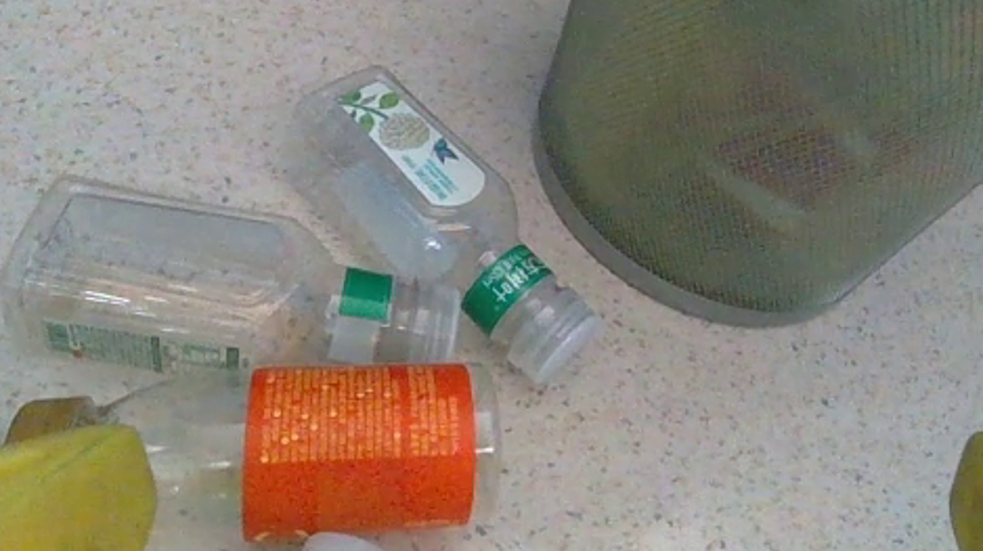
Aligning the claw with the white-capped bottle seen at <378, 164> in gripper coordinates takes 7.5 centimetres to the left and 8.4 centimetres down.
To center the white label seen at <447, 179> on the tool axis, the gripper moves 4.5 centimetres to the left and 9.0 centimetres down.
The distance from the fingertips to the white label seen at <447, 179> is 26.5 centimetres.
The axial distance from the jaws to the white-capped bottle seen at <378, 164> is 24.7 centimetres.
